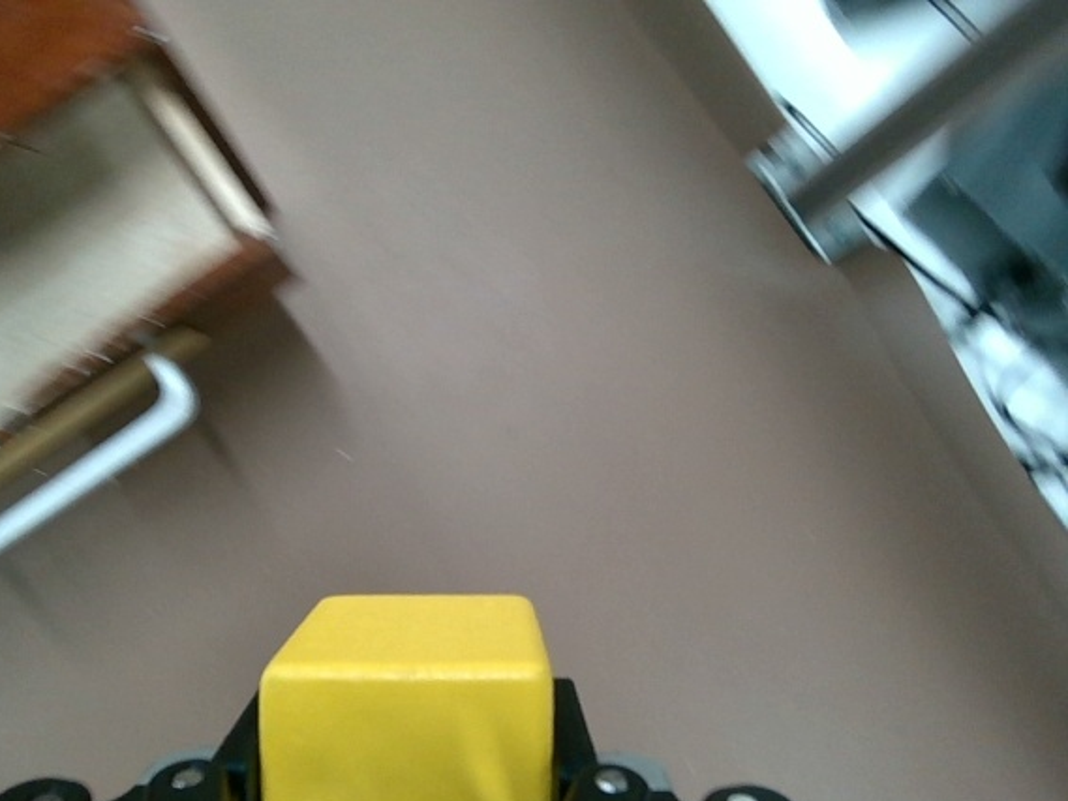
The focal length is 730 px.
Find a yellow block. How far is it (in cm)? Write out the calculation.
Pixel: (406, 711)
Edges: (261, 748), (550, 748)
Size in the image = 550 - 261 = 289 px
Actual size ≈ 5.1 cm
Depth = focal length × actual size / size in the image = 730 × 5.1 / 289 = 12.9 cm
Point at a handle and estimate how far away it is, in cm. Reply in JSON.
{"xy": [177, 404], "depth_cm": 36.5}
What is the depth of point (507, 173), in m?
0.53
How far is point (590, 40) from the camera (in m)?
0.53
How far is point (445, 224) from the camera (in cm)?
52.5
